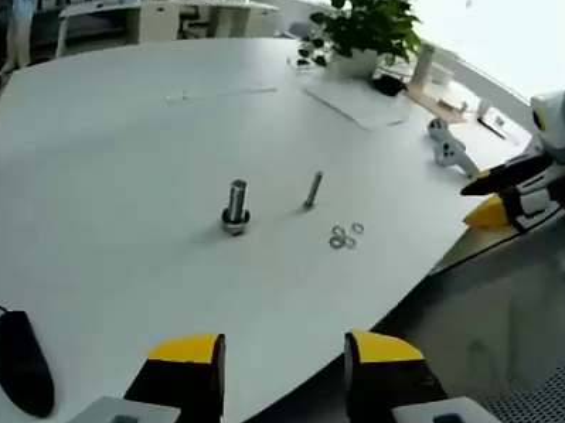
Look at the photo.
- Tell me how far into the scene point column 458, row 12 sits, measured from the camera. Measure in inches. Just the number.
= 75
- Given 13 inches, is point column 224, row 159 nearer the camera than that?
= No.
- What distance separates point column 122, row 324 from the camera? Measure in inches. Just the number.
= 10
